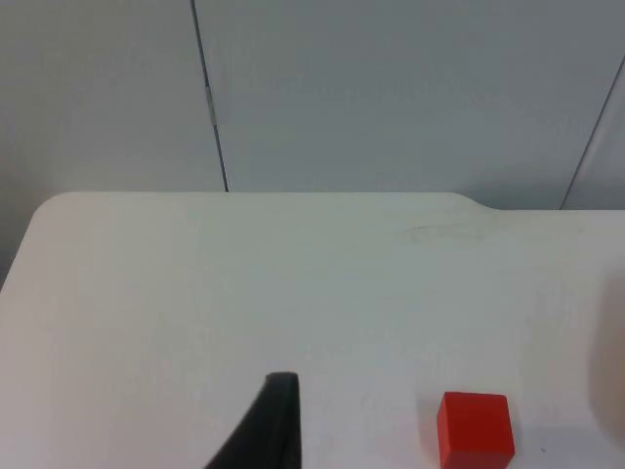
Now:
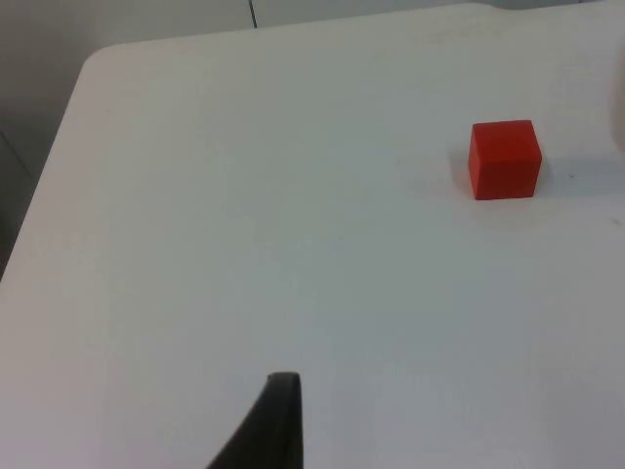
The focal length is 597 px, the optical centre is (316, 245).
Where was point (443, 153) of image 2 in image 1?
[411, 396]
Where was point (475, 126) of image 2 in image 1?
[446, 394]
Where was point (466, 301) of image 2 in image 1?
out of view
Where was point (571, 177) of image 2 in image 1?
[543, 450]
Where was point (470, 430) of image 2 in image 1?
out of view
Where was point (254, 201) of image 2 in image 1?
[200, 439]
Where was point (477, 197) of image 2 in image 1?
[442, 468]
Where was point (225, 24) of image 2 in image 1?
[194, 184]
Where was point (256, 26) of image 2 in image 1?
[227, 191]
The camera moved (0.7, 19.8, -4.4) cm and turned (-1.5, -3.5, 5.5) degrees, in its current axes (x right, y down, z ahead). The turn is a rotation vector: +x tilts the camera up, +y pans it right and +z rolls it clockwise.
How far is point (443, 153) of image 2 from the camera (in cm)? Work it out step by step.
In image 1: (411, 396)
Lens distortion: small
Without the rotation = (411, 396) rotated by (1.5, 3.5, -5.5) degrees = (462, 370)
Shift in y = 370 - 153 = 217 px
Pixels from centre = 370 - 245 = 125 px
Depth = (focal length × move down - pixels from centre × move ahead) / shift = (597 × 19.8 - 125 × (-4.4)) / 217 = (11820.6 - (-550)) / 217 = 12370.6 / 217 = 57.0 cm
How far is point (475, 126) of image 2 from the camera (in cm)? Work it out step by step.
In image 1: (446, 394)
Lens distortion: small
Without the rotation = (446, 394) rotated by (1.5, 3.5, -5.5) degrees = (497, 365)
Shift in y = 365 - 126 = 239 px
Pixels from centre = 365 - 245 = 120 px
Depth = (focal length × move down - pixels from centre × move ahead) / shift = (597 × 19.8 - 120 × (-4.4)) / 239 = (11820.6 - (-528)) / 239 = 12348.6 / 239 = 51.7 cm
